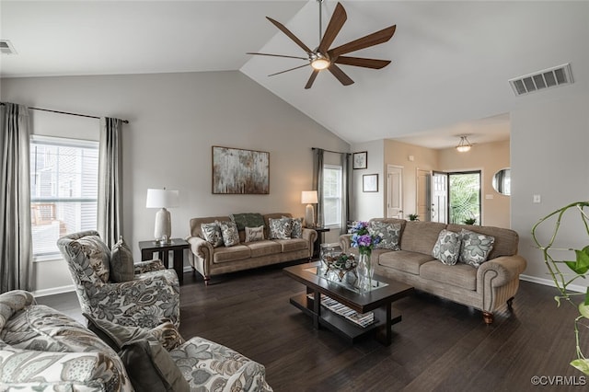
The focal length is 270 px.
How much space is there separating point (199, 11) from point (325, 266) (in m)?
3.04

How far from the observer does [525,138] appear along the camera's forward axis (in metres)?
4.08

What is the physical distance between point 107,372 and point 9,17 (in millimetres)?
3226

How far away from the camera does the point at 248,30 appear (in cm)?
354

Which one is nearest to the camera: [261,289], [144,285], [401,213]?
[144,285]

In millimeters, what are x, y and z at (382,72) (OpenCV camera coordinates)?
(1363, -1920, 4176)

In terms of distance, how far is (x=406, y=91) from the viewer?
4.44 metres

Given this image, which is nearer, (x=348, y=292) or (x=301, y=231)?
(x=348, y=292)

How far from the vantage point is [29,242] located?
10.8 feet

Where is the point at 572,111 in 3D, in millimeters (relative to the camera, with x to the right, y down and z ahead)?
(3783, -1144, 3658)

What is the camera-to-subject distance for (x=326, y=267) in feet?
9.27

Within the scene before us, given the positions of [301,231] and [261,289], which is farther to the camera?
[301,231]

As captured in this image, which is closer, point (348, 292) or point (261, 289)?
point (348, 292)

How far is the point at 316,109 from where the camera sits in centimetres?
571

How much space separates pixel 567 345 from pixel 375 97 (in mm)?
4051

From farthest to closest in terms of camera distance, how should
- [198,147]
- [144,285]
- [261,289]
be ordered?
[198,147]
[261,289]
[144,285]

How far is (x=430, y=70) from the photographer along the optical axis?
12.7 ft

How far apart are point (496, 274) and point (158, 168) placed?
458cm

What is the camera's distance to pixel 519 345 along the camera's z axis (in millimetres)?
2340

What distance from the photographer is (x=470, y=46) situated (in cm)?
336

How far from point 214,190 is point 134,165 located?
1.28 m

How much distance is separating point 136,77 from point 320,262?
150 inches

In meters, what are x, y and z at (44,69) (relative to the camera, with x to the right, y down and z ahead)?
(-3.01, -1.53, 3.25)
